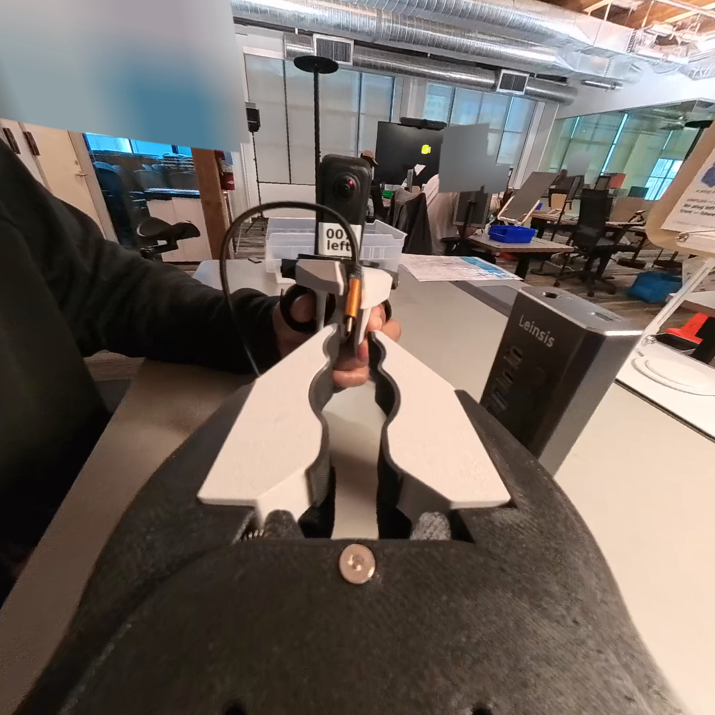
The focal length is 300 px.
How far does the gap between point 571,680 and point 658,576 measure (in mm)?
245

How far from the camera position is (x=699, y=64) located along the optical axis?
4.381m

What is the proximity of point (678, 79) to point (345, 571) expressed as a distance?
811.9 cm

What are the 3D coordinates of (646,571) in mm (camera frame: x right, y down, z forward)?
(188, 139, 195)

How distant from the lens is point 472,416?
0.087 meters

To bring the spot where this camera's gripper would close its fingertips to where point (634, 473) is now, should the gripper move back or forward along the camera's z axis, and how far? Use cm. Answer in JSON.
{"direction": "forward", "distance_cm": 10.7}

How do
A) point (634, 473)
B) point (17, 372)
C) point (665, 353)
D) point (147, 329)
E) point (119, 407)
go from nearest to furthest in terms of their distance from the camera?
point (17, 372)
point (634, 473)
point (119, 407)
point (147, 329)
point (665, 353)

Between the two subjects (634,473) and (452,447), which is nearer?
(452,447)

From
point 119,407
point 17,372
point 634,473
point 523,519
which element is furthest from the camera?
point 119,407

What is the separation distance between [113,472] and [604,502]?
15.14 inches

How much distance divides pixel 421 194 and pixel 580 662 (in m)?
2.453

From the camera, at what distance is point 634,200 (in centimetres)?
390.9

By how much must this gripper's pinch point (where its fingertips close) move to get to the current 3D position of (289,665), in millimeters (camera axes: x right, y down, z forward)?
(-8, 55, -114)

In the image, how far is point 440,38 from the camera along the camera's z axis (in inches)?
168.35

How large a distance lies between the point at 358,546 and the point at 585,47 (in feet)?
23.156

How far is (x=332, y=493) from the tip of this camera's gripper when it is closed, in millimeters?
140

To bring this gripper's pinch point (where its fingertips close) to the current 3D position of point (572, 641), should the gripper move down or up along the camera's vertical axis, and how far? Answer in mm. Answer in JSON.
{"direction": "down", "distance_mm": 54}

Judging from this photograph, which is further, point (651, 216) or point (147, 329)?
point (651, 216)

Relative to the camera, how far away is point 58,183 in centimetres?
266.3

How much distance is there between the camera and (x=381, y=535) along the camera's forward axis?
20.4cm

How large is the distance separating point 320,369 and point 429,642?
0.075 meters

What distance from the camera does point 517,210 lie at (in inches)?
106.22

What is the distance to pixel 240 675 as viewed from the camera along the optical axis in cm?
4.0

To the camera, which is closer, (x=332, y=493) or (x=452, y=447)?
(x=452, y=447)

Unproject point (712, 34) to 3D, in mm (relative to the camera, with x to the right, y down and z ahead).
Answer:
(4726, -4299, 3992)

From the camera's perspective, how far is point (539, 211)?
445.3cm

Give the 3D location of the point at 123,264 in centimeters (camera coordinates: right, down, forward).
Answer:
(-26.2, -10.4, 33.7)
